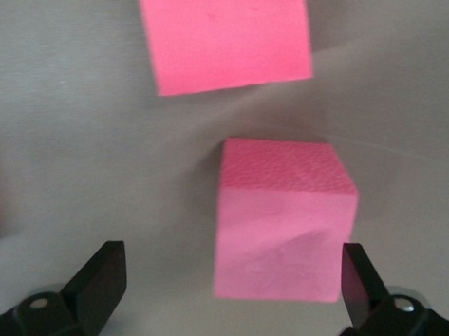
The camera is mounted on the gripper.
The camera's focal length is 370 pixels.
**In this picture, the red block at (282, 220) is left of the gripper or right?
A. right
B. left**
A.

